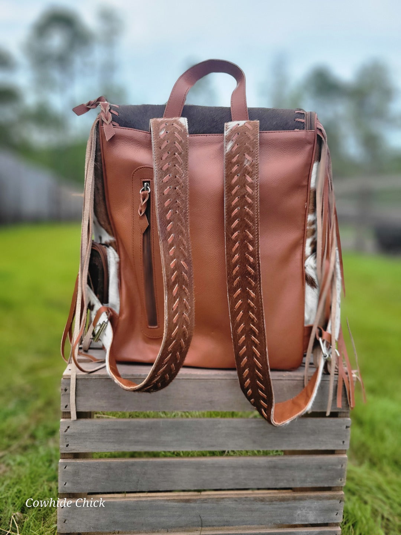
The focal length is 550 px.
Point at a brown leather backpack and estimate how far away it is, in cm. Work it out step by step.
Location: (211, 244)
Edge pixels: (171, 91), (273, 423)
Apparent span = √((273 - 171)² + (423 - 91)²) = 347 px
Actual span ≈ 54.4 cm
Distance from the camera = focal length · actual span / apparent span = 550 · 54.4 / 347 = 86.2 cm
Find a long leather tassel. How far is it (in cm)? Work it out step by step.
Location: (82, 267)
Edge pixels: (71, 419), (97, 119)
Apparent span = √((97 - 71)² + (419 - 119)²) = 301 px
Actual span ≈ 47.3 cm
Distance from the camera = focal length · actual span / apparent span = 550 · 47.3 / 301 = 86.4 cm
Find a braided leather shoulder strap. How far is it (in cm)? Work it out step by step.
Location: (251, 277)
Edge pixels: (230, 123), (271, 422)
Apparent span = √((271 - 230)² + (422 - 123)²) = 302 px
Actual span ≈ 45.1 cm
Distance from the camera = focal length · actual span / apparent span = 550 · 45.1 / 302 = 82.1 cm
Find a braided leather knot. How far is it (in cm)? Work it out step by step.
Location: (103, 114)
Edge pixels: (86, 103), (117, 126)
Apparent span = √((117 - 86)² + (126 - 103)²) = 39 px
Actual span ≈ 6.1 cm
Distance from the camera = focal length · actual span / apparent span = 550 · 6.1 / 39 = 86.0 cm
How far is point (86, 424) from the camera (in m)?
0.865
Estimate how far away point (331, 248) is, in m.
0.839
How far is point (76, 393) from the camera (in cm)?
87.0
